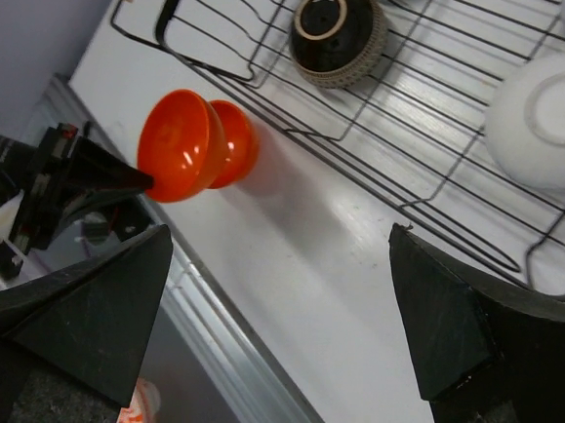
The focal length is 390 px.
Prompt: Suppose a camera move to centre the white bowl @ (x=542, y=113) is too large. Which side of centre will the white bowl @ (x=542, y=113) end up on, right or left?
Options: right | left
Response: left

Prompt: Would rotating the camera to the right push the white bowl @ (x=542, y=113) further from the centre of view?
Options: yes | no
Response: no

